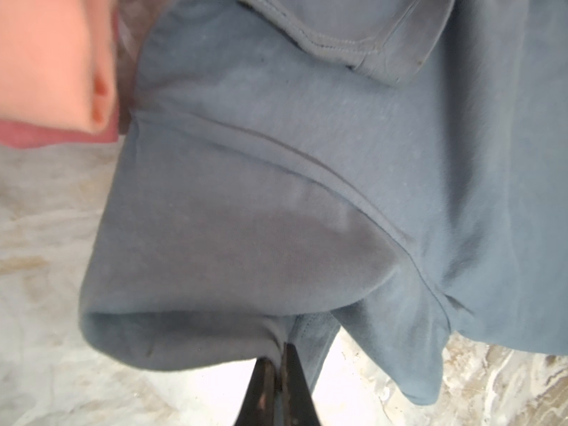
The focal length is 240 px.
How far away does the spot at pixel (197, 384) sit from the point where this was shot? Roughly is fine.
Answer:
~12 cm.
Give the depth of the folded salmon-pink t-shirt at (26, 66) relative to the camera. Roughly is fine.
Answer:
~7 cm.
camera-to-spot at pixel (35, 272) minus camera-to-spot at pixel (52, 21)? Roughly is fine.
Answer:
~4 cm.
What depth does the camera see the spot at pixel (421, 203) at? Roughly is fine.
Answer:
~15 cm.
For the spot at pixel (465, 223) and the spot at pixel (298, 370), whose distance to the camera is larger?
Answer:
The spot at pixel (465, 223).
